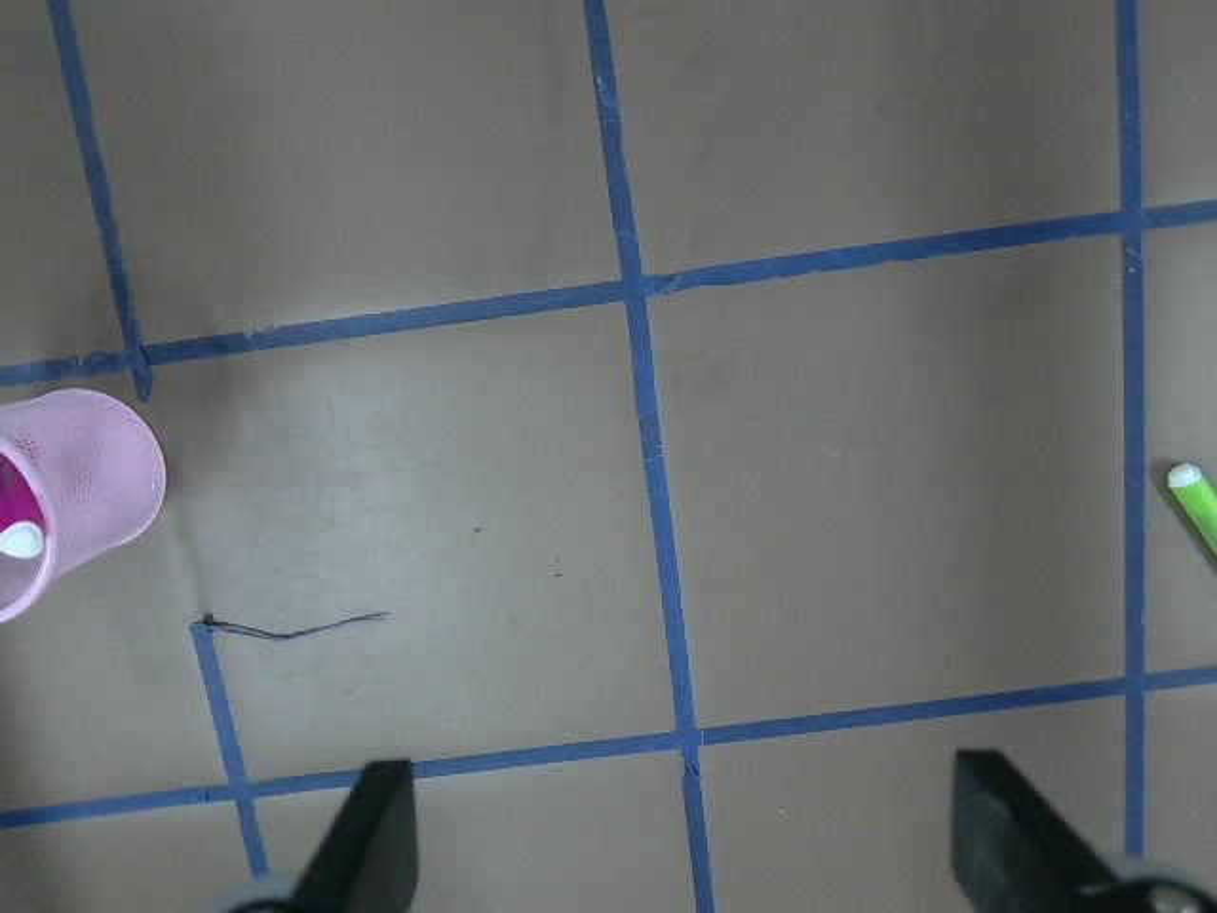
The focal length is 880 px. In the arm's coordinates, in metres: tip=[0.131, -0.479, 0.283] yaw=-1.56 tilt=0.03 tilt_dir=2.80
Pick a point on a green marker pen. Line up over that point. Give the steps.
Green marker pen: pixel (1189, 485)
Where the gripper would land: (644, 489)
Offset right in the image ≈ 0.266 m
Offset up in the image ≈ -0.002 m
Image right, in the arm's axes = (cos(yaw), sin(yaw)) = (cos(-1.56), sin(-1.56)) = (0.011, -1.000)
Image up, in the arm's axes = (-sin(yaw), cos(yaw)) = (1.000, 0.011)
Move = offset right × image right + offset up × image up = 0.266 × (0.011, -1.000) + (-0.002) × (1.000, 0.011) = (0.001, -0.266) m
Target = tip + move = (0.131, -0.479) + (0.001, -0.266) = (0.132, -0.745) m
Distance to move = √(0.001² + (-0.266)²) = 0.266 m
Lined up before the move (within 0.02 m)? 0.266 ≥ 0.02, so no
